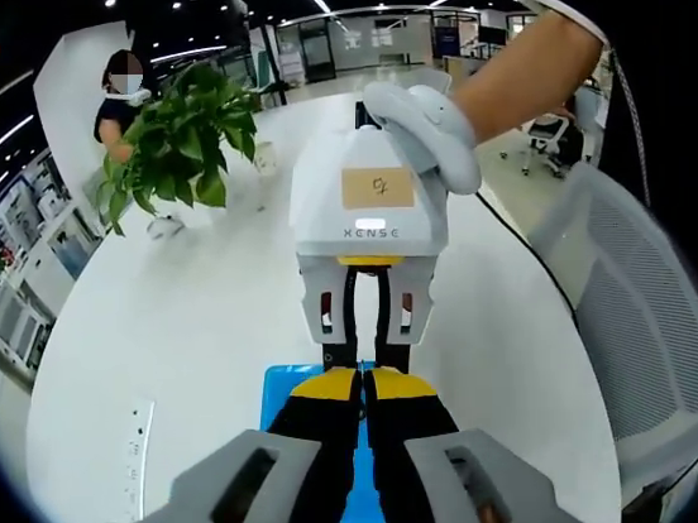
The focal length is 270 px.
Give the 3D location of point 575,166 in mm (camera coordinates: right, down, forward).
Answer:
(329, -135, 264)

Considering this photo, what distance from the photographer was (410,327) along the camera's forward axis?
0.162 metres

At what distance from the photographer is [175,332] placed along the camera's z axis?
0.349 m

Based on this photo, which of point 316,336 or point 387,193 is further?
point 316,336

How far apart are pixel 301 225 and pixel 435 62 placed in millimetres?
6510

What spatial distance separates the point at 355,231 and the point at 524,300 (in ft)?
1.021

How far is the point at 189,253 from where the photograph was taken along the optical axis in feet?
1.600

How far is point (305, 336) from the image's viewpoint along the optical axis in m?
0.322

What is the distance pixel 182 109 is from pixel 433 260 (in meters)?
0.511

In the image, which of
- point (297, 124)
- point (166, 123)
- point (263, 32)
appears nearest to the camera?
point (166, 123)

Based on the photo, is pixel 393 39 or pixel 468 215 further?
pixel 393 39

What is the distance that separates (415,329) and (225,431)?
0.255 metres

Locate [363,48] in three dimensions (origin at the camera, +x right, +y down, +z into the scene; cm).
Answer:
(26.4, -470.2, 452.6)

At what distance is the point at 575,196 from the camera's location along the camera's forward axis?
0.897 feet

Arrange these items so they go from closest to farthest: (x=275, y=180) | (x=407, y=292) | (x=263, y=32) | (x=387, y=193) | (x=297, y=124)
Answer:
1. (x=387, y=193)
2. (x=407, y=292)
3. (x=275, y=180)
4. (x=297, y=124)
5. (x=263, y=32)

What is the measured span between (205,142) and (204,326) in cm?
29.6

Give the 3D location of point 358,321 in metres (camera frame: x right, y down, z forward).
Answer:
(0.011, 0.075, 0.326)

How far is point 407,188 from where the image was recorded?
92 millimetres

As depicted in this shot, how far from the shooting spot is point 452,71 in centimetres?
361.9

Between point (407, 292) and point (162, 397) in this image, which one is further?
point (162, 397)

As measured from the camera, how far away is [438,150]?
0.094m

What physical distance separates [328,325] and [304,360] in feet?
0.522

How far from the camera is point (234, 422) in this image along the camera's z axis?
248 mm
